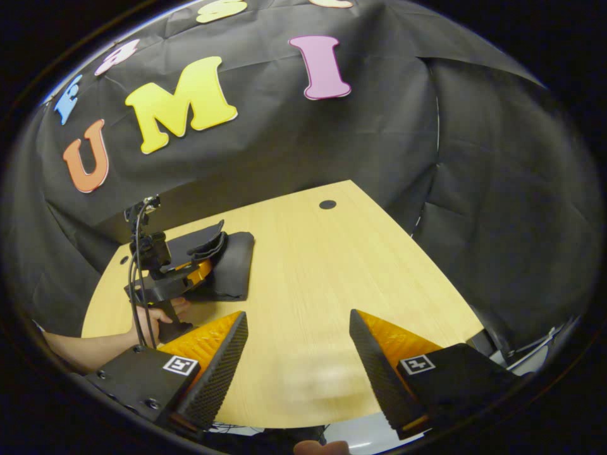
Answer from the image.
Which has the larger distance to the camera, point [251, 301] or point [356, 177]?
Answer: point [356, 177]
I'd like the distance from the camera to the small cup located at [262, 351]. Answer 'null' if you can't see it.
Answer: null
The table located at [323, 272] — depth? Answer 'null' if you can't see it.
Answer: about 0.423 m
